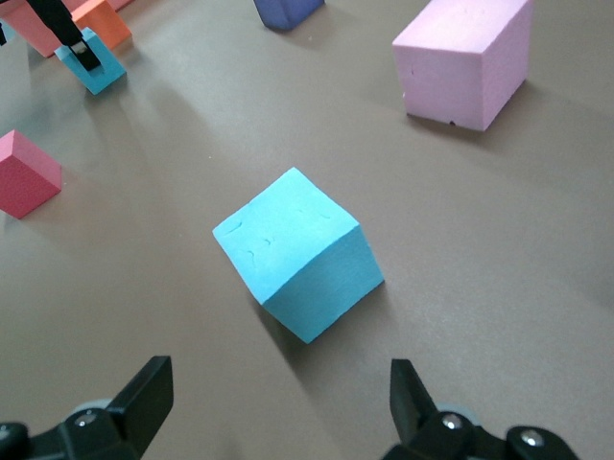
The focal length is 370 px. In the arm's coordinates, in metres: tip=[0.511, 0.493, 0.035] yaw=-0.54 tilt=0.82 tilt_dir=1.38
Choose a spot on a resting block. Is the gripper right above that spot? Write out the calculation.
Resting block: pixel (299, 251)
Going straight down, the gripper lands at: (320, 391)
Gap right in the picture ~ 0.012 m (measured parallel to the ground, though from here the point appears left of the landing spot)
Gap up in the picture ~ 0.049 m
Picture right, in the arm's axes = (cos(yaw), sin(yaw)) = (cos(-0.54), sin(-0.54)) = (0.858, -0.514)
Picture up, in the arm's axes = (-sin(yaw), cos(yaw)) = (0.514, 0.858)
Move = gap right * picture right + gap up * picture up = 0.012 * (0.858, -0.514) + 0.049 * (0.514, 0.858) = (0.035, 0.036) m
New position = tip + move = (0.511, 0.493) + (0.035, 0.036) = (0.546, 0.529) m
Length of the move = sqrt(0.035**2 + 0.036**2) = 0.050 m
Lined up (within 0.02 m)? 0.050 >= 0.02, so no
